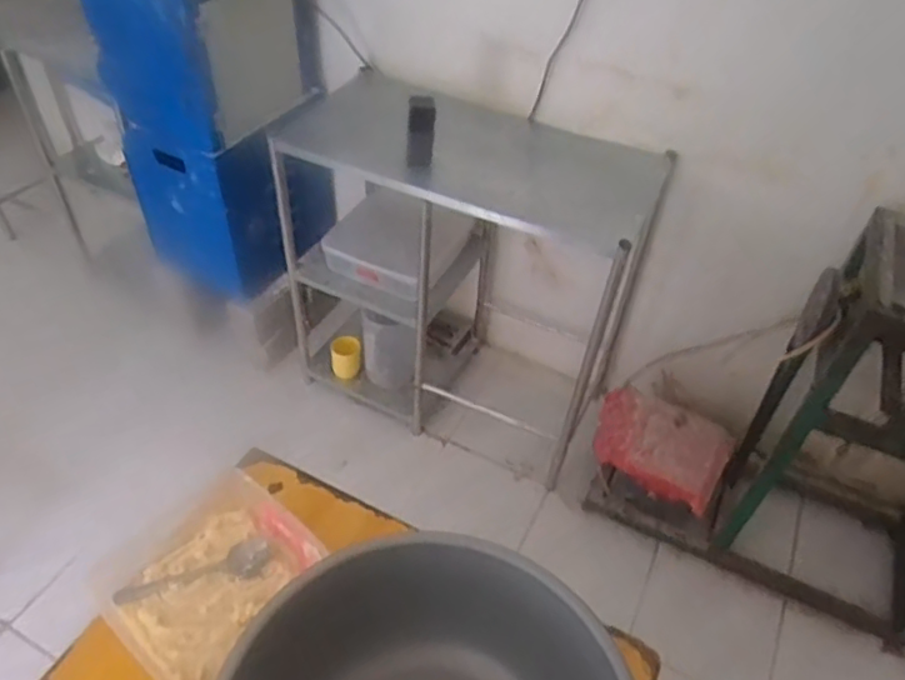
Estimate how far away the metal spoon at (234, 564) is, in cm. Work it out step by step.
Edge pixels: (117, 605), (271, 543)
Real size across the view ≈ 18.7 cm
Size in pixels = √((271 − 117)² + (605 − 543)²) = 166 px
Focal length ≈ 690 px
Depth = focal length × real size ÷ size in pixels = 690 × 18.7 ÷ 166 = 77.7 cm
